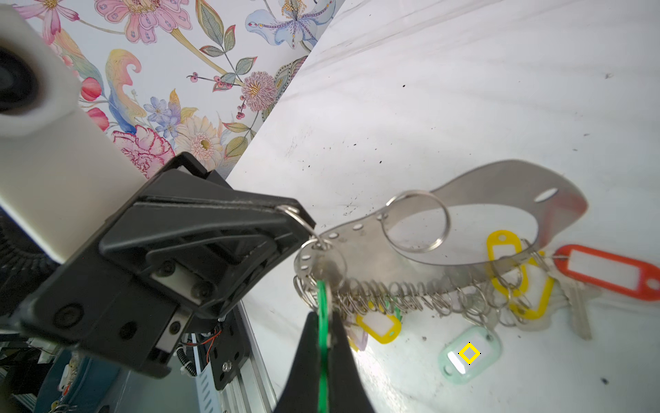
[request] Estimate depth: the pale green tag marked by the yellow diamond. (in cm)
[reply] 17.7 centimetres.
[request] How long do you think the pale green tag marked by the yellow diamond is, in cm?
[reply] 5.0 centimetres.
